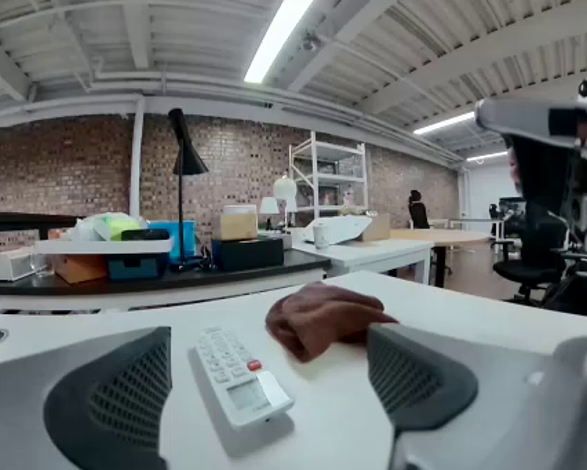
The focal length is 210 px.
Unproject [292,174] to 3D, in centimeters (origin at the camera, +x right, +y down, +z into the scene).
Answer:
(-0.2, -91.1, 305.0)

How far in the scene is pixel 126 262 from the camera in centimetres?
44.5

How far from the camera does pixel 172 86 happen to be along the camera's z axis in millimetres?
1900

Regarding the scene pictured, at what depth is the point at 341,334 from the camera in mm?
207

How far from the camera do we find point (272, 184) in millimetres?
2968

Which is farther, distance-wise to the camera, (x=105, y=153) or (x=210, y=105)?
(x=210, y=105)

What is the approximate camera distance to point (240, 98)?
8.502ft

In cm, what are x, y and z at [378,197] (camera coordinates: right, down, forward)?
(172.8, -74.4, 409.8)

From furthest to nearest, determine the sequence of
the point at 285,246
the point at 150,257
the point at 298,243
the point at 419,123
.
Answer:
the point at 419,123 > the point at 298,243 > the point at 285,246 > the point at 150,257

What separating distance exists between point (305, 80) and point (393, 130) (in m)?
2.39

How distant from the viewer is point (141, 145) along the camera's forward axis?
2078 mm

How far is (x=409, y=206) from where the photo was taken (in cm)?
299.2

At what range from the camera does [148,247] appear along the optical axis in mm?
449

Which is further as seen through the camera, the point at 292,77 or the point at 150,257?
the point at 292,77

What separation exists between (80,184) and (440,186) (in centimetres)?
774.7

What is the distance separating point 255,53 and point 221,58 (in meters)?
0.97

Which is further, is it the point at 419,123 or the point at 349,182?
the point at 419,123

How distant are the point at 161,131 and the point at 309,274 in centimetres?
272.3

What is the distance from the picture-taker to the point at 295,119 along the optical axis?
121.26 inches

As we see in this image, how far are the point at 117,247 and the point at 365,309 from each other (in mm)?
544

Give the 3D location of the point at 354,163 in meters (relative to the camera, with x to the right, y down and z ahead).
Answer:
(1.091, -1.249, 3.513)

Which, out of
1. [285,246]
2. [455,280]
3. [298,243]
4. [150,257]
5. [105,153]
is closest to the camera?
[150,257]

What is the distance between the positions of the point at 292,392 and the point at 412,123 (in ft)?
17.49
